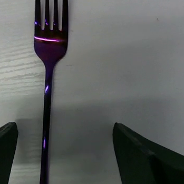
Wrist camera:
Operator: Check whether the end effector's approach axis comes within 0.8in of the purple fork at <50, 46>. Answer yes or no.
Robot: No
Operator: how far ahead of the gripper tips is the purple fork at <50, 46> along its axis
(in inches) Reply in plain English.
Robot: That'd be 1.7in.
